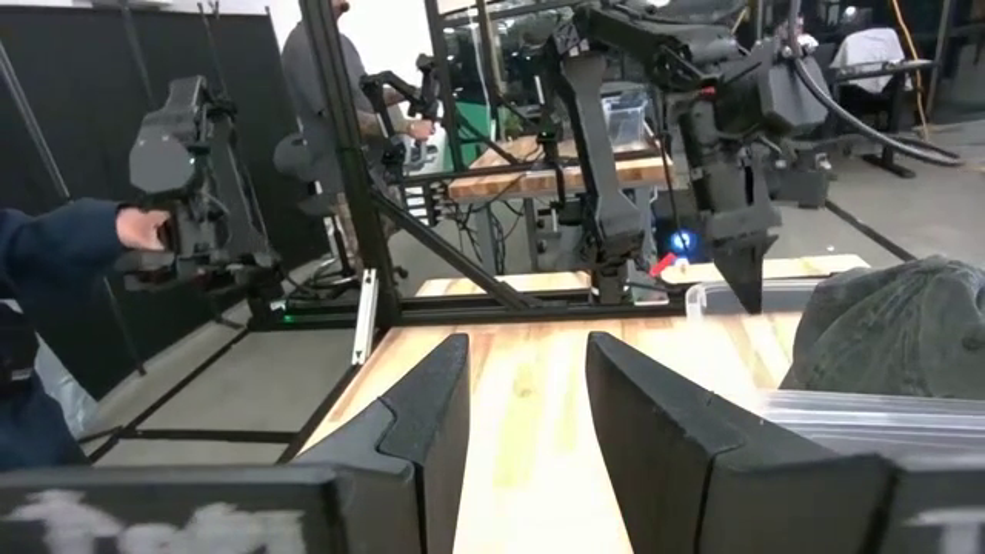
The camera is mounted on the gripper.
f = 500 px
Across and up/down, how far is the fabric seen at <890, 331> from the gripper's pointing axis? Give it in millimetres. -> 266 to the right; 101 down
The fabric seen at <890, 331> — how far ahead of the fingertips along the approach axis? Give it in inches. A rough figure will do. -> 8
